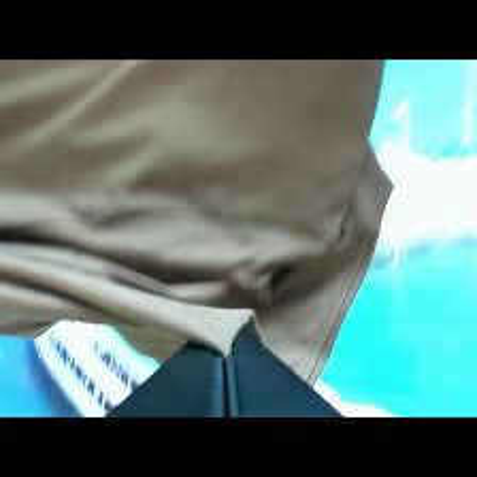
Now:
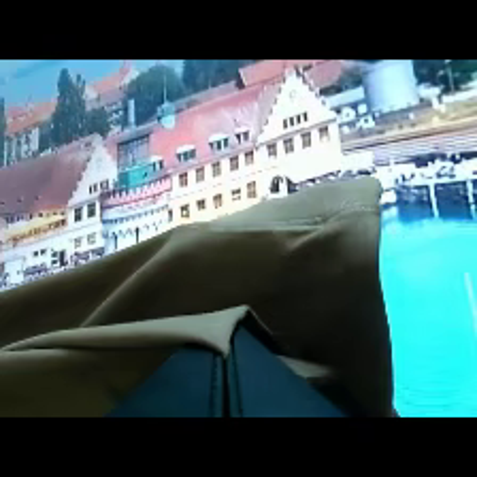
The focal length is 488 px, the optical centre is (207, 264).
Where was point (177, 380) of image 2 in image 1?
on the gripper
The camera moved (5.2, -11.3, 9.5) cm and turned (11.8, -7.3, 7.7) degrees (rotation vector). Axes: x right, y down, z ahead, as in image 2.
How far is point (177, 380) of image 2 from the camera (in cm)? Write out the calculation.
Match in image 1: it moves with the camera, so can't triangulate
Depth by eye ≈ 11.4 cm
